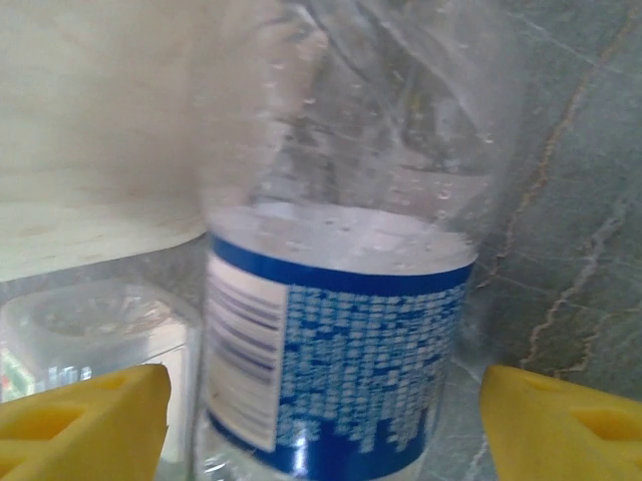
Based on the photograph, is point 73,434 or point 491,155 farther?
point 491,155

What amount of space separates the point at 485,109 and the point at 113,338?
138 millimetres

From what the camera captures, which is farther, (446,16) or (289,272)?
(446,16)

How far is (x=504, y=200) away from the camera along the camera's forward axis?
0.097 m

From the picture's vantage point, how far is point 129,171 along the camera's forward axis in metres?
0.096

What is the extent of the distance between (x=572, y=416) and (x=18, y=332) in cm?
16.2

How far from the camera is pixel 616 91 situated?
83mm

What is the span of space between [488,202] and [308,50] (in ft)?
0.208

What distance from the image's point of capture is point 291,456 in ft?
0.230

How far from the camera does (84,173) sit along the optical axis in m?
0.088

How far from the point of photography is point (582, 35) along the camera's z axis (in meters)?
0.086

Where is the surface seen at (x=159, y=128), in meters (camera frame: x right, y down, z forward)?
(-0.039, -0.026, 0.093)

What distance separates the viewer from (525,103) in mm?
93

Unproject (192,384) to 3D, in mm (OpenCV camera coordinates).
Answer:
(-56, 62, 166)

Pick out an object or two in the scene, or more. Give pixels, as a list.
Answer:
- clear blue-labelled bottle [341, 301]

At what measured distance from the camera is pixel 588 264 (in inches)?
3.50

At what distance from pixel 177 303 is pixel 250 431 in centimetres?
10.9

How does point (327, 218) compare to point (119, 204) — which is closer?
point (327, 218)
